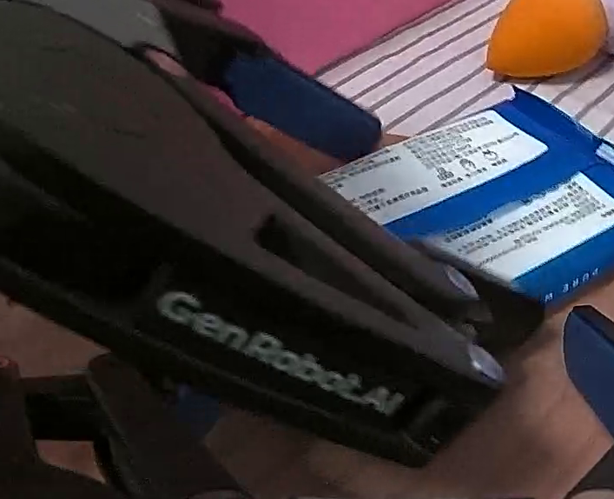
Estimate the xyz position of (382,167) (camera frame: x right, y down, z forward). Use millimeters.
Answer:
(22, -24, 191)

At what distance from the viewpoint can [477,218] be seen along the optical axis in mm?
171

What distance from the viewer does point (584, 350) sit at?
0.119m

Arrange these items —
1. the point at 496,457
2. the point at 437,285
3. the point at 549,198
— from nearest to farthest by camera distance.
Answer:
1. the point at 437,285
2. the point at 496,457
3. the point at 549,198

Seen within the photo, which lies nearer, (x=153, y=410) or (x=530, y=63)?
(x=153, y=410)

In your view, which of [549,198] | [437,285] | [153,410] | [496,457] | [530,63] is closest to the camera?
[153,410]

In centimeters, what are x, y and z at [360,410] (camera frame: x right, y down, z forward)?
(0.7, 2.3, 9.0)

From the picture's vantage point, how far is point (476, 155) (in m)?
0.192

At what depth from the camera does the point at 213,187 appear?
0.081 meters

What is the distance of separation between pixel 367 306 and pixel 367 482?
72 mm

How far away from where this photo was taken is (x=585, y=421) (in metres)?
0.143

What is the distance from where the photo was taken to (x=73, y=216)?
0.066 m

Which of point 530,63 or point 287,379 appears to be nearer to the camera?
point 287,379

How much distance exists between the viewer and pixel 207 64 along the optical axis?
160 mm

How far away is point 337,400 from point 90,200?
0.142 ft

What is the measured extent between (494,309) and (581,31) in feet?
0.469

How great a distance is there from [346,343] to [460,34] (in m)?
0.234

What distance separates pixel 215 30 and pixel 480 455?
0.120 metres

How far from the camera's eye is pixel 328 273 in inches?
3.42

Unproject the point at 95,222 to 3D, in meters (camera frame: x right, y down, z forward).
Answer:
(-0.023, -0.002, 0.067)

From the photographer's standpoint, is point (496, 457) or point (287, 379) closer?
point (287, 379)

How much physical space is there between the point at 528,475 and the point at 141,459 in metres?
0.099

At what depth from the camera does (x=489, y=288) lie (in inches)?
5.35
